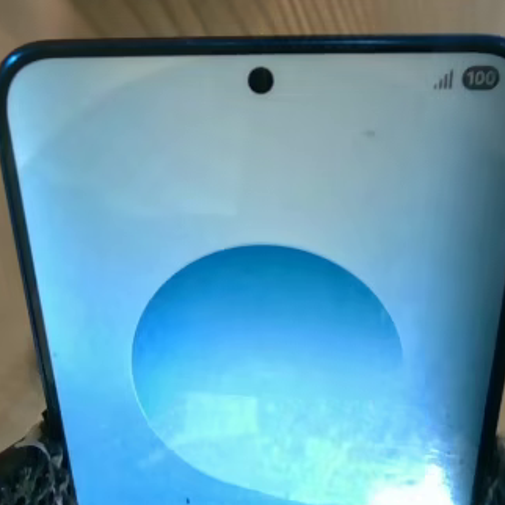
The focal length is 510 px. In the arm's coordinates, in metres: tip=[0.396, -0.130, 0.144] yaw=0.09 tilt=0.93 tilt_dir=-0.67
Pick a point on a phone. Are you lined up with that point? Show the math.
Phone: pixel (272, 187)
Spot straight below the gripper: (273, 461)
Gap right in the image ≈ 0.021 m
Gap up in the image ≈ 0.042 m
Image right, in the arm's axes = (cos(yaw), sin(yaw)) = (cos(0.09), sin(0.09)) = (0.996, 0.090)
Image up, in the arm's axes = (-sin(yaw), cos(yaw)) = (-0.090, 0.996)
Move = gap right × image right + gap up × image up = 0.021 × (0.996, 0.090) + 0.042 × (-0.090, 0.996) = (0.017, 0.044) m
Goal = tip + move = (0.396, -0.130) + (0.017, 0.044) = (0.413, -0.086) m
Distance to move = √(0.017² + 0.044²) = 0.047 m
Lined up (within 0.02 m)? 0.047 ≥ 0.02, so no
